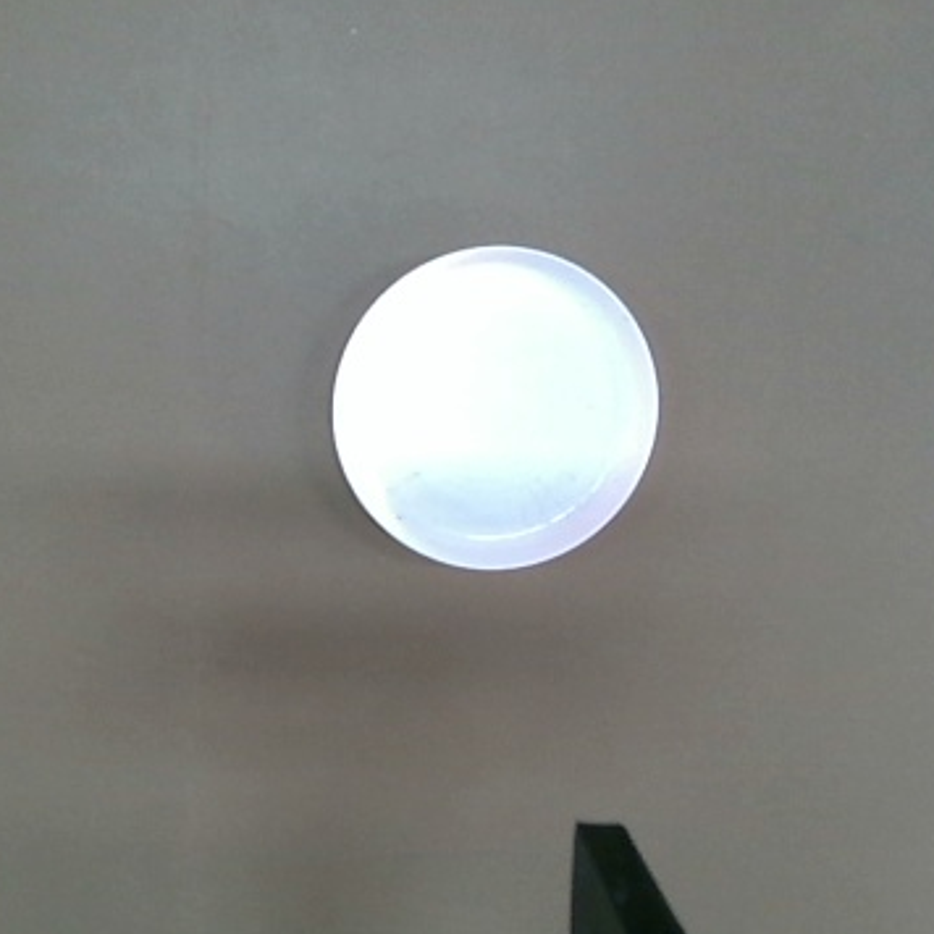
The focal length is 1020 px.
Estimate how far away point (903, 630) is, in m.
0.624
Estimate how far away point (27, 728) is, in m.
0.631
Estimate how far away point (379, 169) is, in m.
0.571
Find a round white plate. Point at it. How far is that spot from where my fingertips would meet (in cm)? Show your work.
Where the fingertips would meet: pixel (283, 846), depth: about 16.4 cm
Round white plate: pixel (499, 405), depth: about 59.2 cm
Ahead = object depth - fingertip depth = 59.2 - 16.4 = 42.8 cm
Right of the fingertips: about 9.8 cm
Down from the fingertips: about -10.1 cm
Total distance = sqrt(ahead^2 + right^2 + down^2) = sqrt(42.8^2 + 9.8^2 + (-10.1)^2) = 45.1 cm
